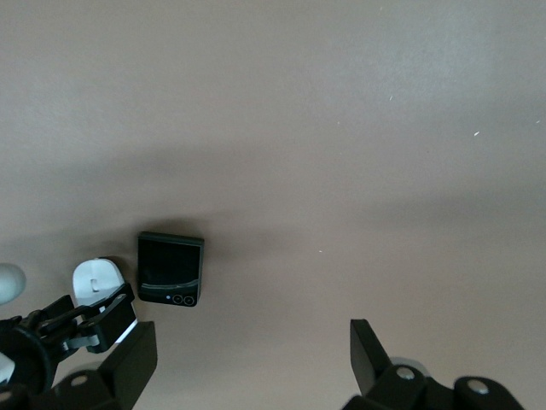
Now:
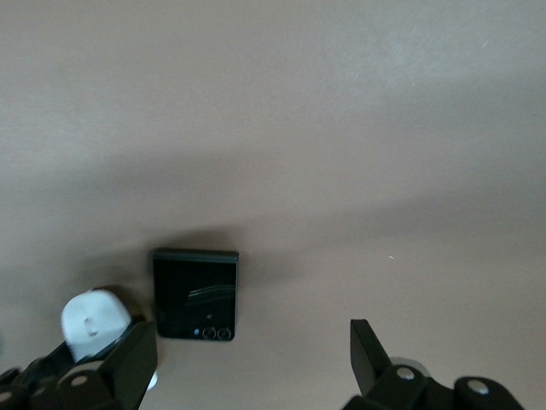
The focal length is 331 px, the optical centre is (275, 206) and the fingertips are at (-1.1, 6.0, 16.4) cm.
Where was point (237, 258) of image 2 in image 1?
[203, 242]
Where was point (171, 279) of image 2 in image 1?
[152, 256]
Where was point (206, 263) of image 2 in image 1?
[178, 245]
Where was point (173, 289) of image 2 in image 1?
[152, 264]
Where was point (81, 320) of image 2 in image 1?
[87, 280]
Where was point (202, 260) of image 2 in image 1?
[175, 243]
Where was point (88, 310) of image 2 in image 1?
[93, 273]
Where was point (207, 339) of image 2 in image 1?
[175, 304]
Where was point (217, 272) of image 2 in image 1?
[185, 253]
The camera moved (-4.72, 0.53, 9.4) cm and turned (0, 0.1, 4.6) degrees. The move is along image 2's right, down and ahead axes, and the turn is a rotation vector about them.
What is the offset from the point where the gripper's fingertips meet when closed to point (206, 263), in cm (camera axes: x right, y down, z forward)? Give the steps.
Same point in image 1: (178, 245)
Lens distortion: small
With the camera's turn undone = (178, 245) rotated by (0, -0.1, -4.6) degrees = (181, 253)
Disparity in x = 181 - 206 = -25 px
Pixels from centre = 181 - 275 = -94 px
Depth = (focal length * move right - pixels from centre * move ahead) / disparity = (331 * (-4.72) - (-94) * 9.4) / (-25) = (-1562.32 - (-883.6)) / (-25) = -678.72 / (-25) = 27.1 cm
Right of the camera = (x - centre x) * depth / focal length = (206 - 275) * 27.1 / 331 = -5.6 cm
Down from the camera = (y - centre y) * depth / focal length = (263 - 206) * 27.1 / 331 = 4.7 cm
Offset = (right, down, depth) - fingertips = (-5.6, 4.7, 27.1) - (-1.1, 6.0, 16.4) = (-4.5, -1.3, 10.7) cm
If I closed now, would that point be between the fingertips? no
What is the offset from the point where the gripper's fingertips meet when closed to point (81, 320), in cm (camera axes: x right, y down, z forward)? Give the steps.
Same point in image 1: (87, 280)
Lens distortion: small
With the camera's turn undone = (87, 280) rotated by (0, -0.1, -4.6) degrees = (93, 295)
Disparity in y = 295 - 320 = -25 px
Pixels from centre = 295 - 206 = 89 px
Depth = (focal length * move down - pixels from centre * move ahead) / disparity = (331 * 0.53 - 89 * 9.4) / (-25) = (175.43 - 836.6) / (-25) = -661.17 / (-25) = 26.4 cm
Right of the camera: about -15.6 cm
Down from the camera: about 9.3 cm
Offset = (right, down, depth) - fingertips = (-15.6, 9.3, 26.4) - (-1.1, 6.0, 16.4) = (-14.5, 3.3, 10.0) cm
If I closed now, would that point be between the fingertips? no
